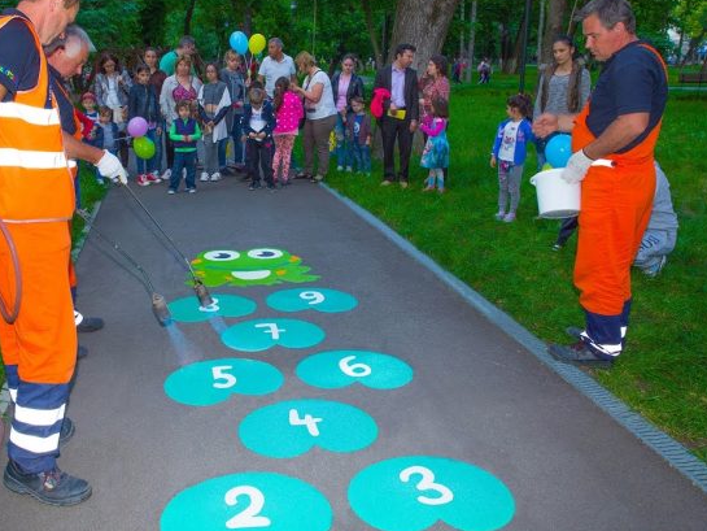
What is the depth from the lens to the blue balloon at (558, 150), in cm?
520.7
